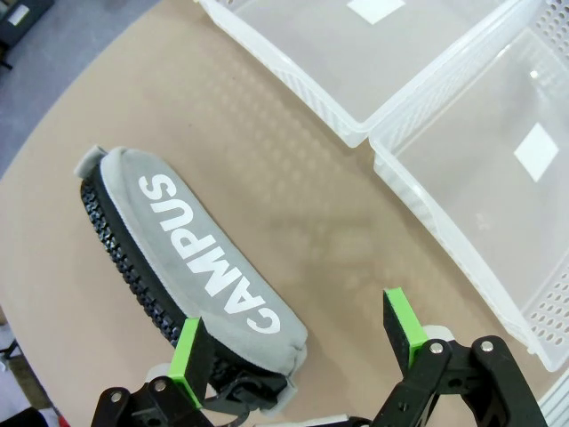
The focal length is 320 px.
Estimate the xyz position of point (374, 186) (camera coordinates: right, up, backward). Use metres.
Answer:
(0.070, 0.026, -0.249)

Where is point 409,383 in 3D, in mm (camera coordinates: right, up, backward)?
(36, -48, -81)

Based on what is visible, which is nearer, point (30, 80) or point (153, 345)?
point (153, 345)

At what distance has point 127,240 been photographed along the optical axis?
17.2 centimetres

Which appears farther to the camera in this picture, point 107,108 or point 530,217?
point 107,108

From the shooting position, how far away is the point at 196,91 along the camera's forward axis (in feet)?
0.90

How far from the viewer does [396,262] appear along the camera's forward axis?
0.24m

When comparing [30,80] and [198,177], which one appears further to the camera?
[30,80]

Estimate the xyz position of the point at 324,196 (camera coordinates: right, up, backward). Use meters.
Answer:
(0.030, 0.018, -0.253)

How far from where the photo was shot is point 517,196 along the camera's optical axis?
0.23m

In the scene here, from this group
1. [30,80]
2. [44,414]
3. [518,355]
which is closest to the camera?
[518,355]

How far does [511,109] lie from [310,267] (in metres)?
0.23

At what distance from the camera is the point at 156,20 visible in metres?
0.29

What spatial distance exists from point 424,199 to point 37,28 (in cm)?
255.8

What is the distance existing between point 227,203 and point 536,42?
369 mm

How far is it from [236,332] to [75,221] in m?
0.22

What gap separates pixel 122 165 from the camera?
200mm

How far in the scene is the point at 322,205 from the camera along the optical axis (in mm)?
253

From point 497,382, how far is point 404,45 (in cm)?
27.7

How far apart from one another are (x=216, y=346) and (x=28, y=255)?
28.9 cm

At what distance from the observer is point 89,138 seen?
287mm

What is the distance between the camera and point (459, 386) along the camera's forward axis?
8.7cm

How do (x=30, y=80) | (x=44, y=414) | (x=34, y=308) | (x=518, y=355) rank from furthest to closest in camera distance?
(x=30, y=80)
(x=44, y=414)
(x=34, y=308)
(x=518, y=355)
